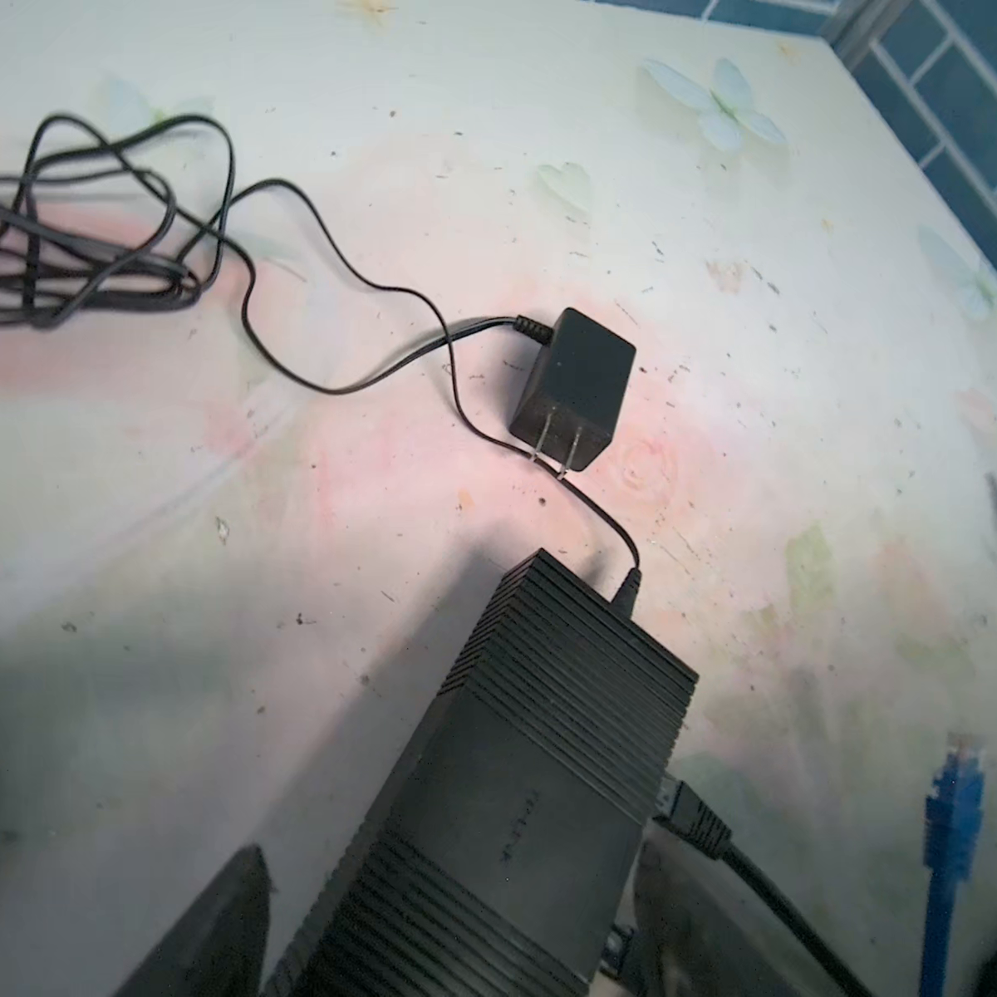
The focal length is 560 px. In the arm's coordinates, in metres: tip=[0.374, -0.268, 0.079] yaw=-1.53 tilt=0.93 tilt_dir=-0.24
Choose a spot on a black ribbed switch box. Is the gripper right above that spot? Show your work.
Black ribbed switch box: pixel (477, 881)
Where the gripper would land: (373, 852)
Gap right in the image ~ 0.027 m
Gap up in the image ~ -0.007 m
Image right, in the arm's axes = (cos(yaw), sin(yaw)) = (cos(-1.53), sin(-1.53)) = (0.041, -0.999)
Image up, in the arm's axes = (-sin(yaw), cos(yaw)) = (0.999, 0.041)
Move = gap right * image right + gap up * image up = 0.027 * (0.041, -0.999) + (-0.007) * (0.999, 0.041) = (-0.006, -0.027) m
New position = tip + move = (0.374, -0.268) + (-0.006, -0.027) = (0.368, -0.295) m
Distance to move = sqrt((-0.006)**2 + (-0.027)**2) = 0.028 m
Lined up (within 0.02 m)? 0.028 >= 0.02, so no
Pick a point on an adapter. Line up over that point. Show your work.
Adapter: pixel (565, 420)
Where the gripper would land: (373, 852)
Gap right in the image ~ 0.068 m
Gap up in the image ~ 0.133 m
Image right, in the arm's axes = (cos(yaw), sin(yaw)) = (cos(-1.53), sin(-1.53)) = (0.041, -0.999)
Image up, in the arm's axes = (-sin(yaw), cos(yaw)) = (0.999, 0.041)
Move = gap right * image right + gap up * image up = 0.068 * (0.041, -0.999) + 0.133 * (0.999, 0.041) = (0.136, -0.062) m
New position = tip + move = (0.374, -0.268) + (0.136, -0.062) = (0.510, -0.330) m
Distance to move = sqrt(0.136**2 + (-0.062)**2) = 0.149 m
Already lined up (within 0.02 m)? 0.149 >= 0.02, so no
